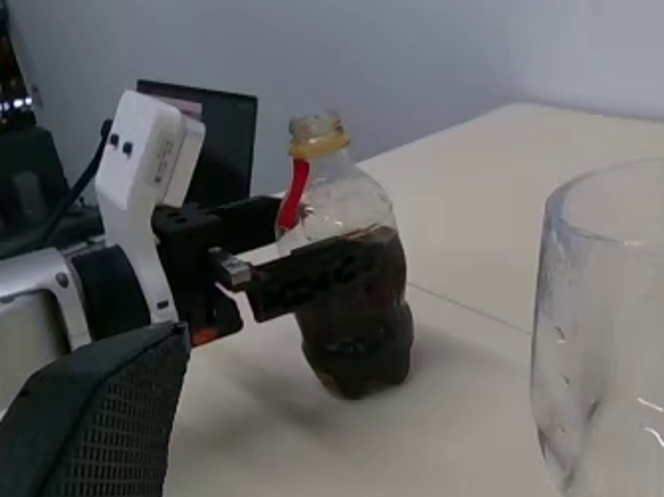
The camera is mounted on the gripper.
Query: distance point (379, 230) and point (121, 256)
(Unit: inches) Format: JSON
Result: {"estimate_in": 4.8}
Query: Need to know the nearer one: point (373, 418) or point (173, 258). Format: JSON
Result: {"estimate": "point (173, 258)"}
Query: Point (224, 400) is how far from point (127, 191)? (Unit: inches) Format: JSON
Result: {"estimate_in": 6.1}
